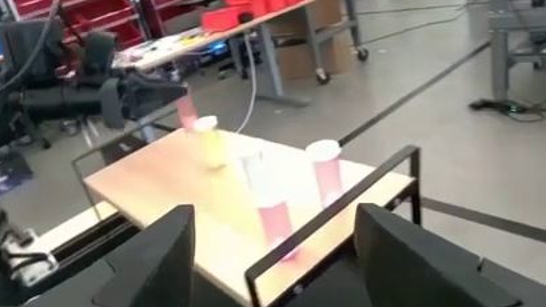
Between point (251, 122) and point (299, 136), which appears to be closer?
point (299, 136)

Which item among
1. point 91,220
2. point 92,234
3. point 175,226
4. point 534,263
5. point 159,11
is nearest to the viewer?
point 175,226

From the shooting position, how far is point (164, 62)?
2599mm

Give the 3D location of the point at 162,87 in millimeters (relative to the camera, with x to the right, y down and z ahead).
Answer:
(-143, -85, 541)

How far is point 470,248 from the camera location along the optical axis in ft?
5.598

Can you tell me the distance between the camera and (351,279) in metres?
0.523

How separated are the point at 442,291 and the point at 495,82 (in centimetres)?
294.1

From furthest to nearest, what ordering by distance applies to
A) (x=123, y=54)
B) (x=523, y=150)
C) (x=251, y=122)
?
(x=251, y=122), (x=123, y=54), (x=523, y=150)

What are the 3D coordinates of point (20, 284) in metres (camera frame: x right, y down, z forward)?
(-0.376, 0.196, 0.608)

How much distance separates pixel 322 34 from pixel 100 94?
3361mm

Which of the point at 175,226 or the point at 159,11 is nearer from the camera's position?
the point at 175,226

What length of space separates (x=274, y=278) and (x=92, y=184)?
348mm

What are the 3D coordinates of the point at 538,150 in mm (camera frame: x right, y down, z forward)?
(1266, -17, 2183)

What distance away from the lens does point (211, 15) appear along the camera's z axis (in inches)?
112.48

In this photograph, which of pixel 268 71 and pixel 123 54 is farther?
pixel 268 71

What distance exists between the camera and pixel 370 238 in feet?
0.325

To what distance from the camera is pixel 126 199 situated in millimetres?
512

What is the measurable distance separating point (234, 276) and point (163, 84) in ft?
0.962

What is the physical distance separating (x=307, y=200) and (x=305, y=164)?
0.248 feet

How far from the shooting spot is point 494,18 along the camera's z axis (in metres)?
2.487

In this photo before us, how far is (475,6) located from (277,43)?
2.389 meters

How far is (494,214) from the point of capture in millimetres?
1853

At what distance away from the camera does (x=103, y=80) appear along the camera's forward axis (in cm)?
52.2
